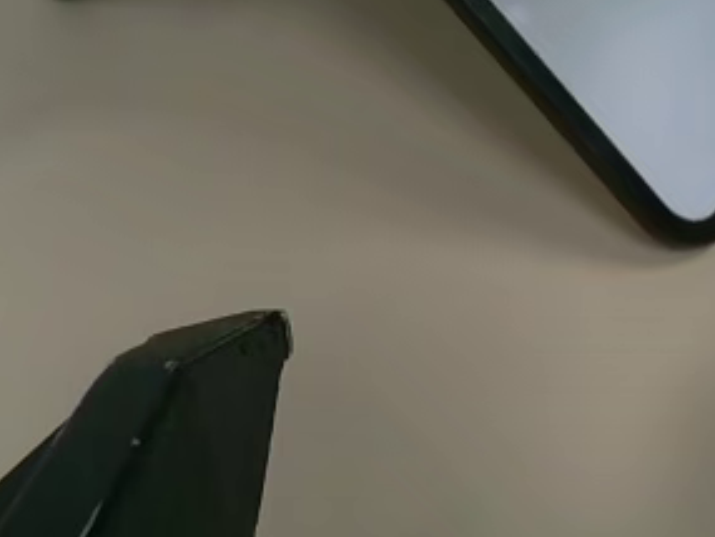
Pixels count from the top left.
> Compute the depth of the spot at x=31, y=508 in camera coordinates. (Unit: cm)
The depth is 6.8 cm.
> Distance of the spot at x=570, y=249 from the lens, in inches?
Approximately 7.2 in.
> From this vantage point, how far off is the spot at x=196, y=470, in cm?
I'd estimate 7.9 cm.
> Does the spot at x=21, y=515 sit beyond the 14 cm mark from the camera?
no
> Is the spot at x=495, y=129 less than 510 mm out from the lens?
yes
